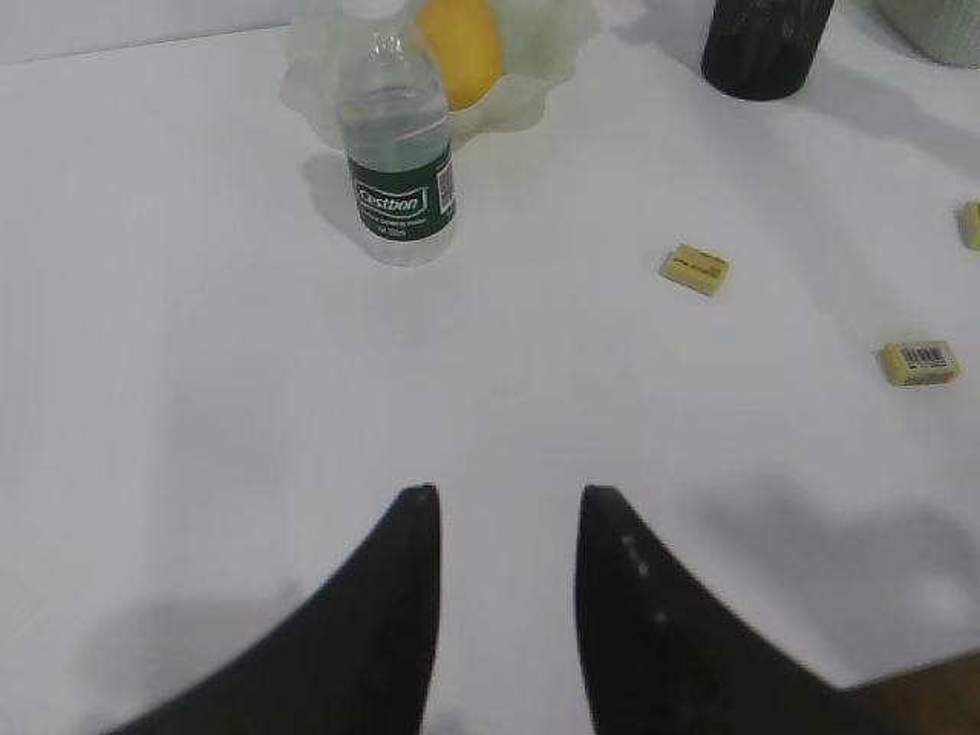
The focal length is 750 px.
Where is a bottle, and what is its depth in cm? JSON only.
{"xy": [392, 107], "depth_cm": 38.0}
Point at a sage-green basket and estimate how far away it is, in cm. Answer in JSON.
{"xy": [940, 29], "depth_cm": 55.5}
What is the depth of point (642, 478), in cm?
37.8
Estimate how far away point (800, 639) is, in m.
0.332
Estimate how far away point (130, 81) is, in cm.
58.3
